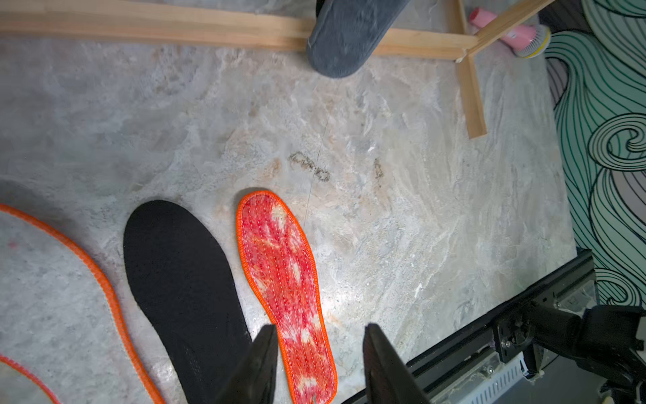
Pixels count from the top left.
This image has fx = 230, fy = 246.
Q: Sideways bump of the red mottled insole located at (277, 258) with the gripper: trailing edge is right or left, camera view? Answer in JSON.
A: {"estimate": "right"}
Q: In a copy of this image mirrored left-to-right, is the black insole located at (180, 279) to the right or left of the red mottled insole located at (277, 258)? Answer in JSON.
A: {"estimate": "right"}
